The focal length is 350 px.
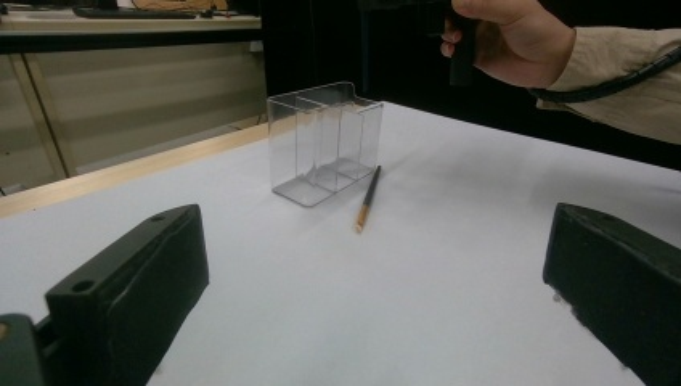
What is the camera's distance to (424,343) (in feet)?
0.723

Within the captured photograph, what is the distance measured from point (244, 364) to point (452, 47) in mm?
345

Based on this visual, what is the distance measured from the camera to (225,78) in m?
1.782

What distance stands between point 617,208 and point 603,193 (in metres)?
0.034

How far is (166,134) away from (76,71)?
428 millimetres

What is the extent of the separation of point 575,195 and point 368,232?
0.271m

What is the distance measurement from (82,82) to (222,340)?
1452mm

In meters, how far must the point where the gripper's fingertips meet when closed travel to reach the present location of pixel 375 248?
0.195

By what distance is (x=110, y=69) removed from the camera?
133.0 cm

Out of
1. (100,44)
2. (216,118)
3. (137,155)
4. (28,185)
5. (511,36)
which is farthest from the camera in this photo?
(216,118)

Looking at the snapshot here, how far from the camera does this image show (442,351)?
0.217 meters

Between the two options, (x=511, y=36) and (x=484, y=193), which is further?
(x=484, y=193)

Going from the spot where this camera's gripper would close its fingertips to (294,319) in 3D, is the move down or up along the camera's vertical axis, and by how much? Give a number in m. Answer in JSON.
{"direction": "down", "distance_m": 0.076}

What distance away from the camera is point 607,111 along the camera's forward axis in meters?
0.348

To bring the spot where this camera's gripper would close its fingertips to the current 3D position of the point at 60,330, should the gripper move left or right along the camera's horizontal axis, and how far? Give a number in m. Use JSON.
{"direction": "left", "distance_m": 0.053}

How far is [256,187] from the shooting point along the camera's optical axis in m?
0.384

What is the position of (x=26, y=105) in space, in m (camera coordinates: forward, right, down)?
(1.130, -1.027, -0.287)

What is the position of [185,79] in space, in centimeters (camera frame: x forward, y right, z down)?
(160.4, -71.9, -52.6)

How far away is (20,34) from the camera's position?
805 millimetres

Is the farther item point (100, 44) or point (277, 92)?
point (277, 92)

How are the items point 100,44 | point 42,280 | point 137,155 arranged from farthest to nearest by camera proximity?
point 137,155, point 100,44, point 42,280

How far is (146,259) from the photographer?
0.066 metres

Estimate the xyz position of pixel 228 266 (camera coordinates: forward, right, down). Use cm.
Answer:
(27.3, -8.8, 5.7)

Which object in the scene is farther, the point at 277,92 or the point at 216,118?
the point at 216,118

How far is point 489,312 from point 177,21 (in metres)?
1.648

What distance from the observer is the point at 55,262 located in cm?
26.3

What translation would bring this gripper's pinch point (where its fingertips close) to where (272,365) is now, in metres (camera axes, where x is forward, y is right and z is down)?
(0.088, -0.049, 0.092)
